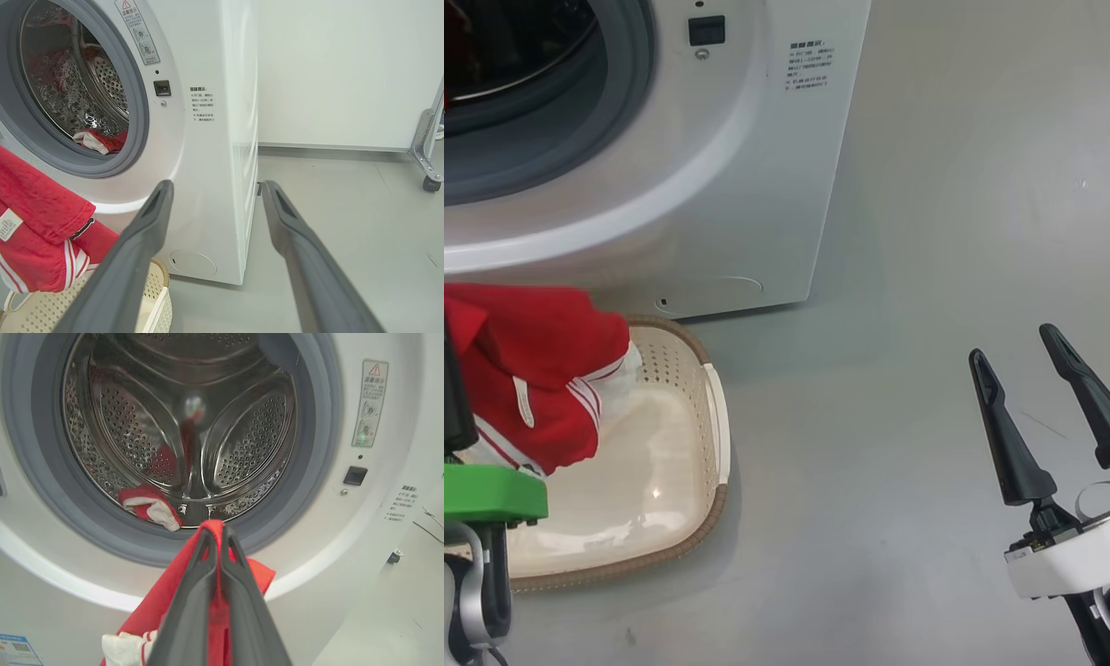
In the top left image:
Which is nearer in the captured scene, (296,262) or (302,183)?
(296,262)

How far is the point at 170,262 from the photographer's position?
1.641 ft

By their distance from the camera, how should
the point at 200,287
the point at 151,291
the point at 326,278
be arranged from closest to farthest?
the point at 326,278, the point at 151,291, the point at 200,287

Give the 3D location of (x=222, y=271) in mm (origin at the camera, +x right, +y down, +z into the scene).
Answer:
(1, 228, 484)

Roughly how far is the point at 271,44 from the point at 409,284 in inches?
29.60

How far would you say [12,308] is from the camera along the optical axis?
14.02 inches

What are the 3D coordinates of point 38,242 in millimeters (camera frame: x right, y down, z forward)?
(-220, 90, 251)

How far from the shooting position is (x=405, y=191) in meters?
0.78

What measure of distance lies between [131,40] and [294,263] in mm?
313

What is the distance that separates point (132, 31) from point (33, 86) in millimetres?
324

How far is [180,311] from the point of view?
0.48 metres

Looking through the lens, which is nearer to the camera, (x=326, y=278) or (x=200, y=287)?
(x=326, y=278)

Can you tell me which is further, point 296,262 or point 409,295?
point 409,295

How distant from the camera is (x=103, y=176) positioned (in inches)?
16.29

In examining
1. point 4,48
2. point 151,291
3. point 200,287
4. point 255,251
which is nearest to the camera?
point 4,48

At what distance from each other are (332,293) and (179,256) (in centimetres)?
46.4

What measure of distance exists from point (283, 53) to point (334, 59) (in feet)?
0.51

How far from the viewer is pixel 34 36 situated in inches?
17.00

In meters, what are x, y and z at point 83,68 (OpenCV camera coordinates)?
(-0.403, -0.283, 0.651)

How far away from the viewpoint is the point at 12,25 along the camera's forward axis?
0.35 meters

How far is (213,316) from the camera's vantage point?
18.33 inches

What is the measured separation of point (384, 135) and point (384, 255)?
0.46 meters

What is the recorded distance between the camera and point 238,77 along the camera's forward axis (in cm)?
32.7
